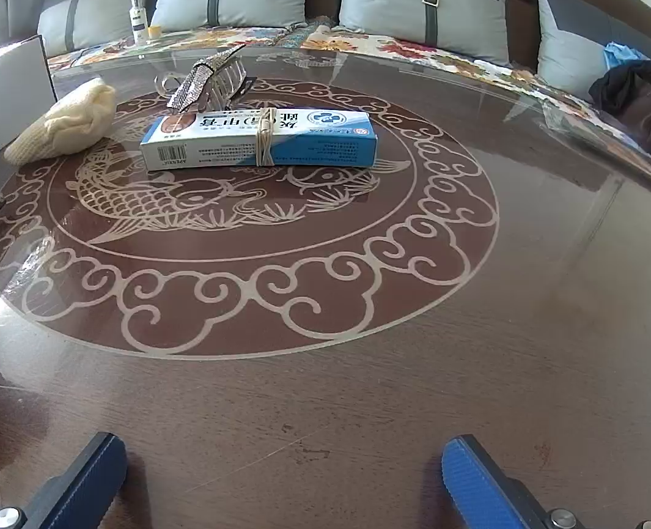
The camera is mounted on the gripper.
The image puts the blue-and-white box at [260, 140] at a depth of 8.2 inches.
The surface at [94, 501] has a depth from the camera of 2.7 inches.
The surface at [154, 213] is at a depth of 7.3 inches.
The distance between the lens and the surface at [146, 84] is 14.5 inches.
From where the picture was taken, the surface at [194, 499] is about 3.6 inches away.
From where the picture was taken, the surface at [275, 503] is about 3.7 inches away.
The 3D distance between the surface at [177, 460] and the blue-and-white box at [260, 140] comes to 6.8 inches.
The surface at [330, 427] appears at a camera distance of 4.4 inches.
